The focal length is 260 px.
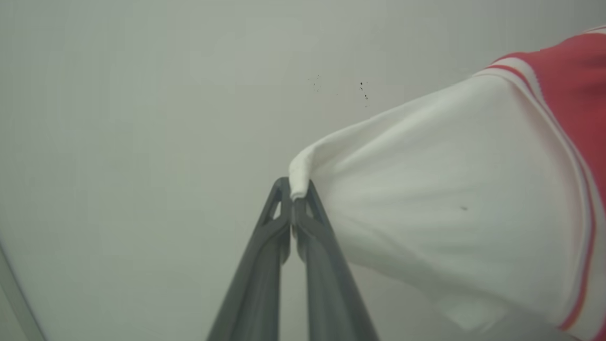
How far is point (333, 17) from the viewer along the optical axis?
1.467ft

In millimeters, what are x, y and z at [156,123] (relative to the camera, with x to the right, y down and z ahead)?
(-260, -83, 450)

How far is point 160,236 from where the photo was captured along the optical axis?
18.56 inches

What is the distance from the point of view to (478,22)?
0.458 meters

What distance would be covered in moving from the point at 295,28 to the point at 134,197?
41.7 cm

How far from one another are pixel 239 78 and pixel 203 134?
0.388ft

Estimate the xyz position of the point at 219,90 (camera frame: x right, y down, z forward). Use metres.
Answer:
(-0.147, -0.141, 0.452)

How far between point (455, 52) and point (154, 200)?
0.611 metres

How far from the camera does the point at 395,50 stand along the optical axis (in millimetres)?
459

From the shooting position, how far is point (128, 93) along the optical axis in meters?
0.441

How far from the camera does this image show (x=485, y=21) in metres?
0.459

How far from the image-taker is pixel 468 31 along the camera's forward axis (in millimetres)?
459

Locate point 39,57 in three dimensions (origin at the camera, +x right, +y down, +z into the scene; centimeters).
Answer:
(-45.9, -19.6, 41.9)

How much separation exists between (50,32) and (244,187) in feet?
1.417

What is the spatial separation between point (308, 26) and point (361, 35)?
0.312ft

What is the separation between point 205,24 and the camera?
1.431 feet

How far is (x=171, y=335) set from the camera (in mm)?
490

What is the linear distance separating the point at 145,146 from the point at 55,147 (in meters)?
0.162
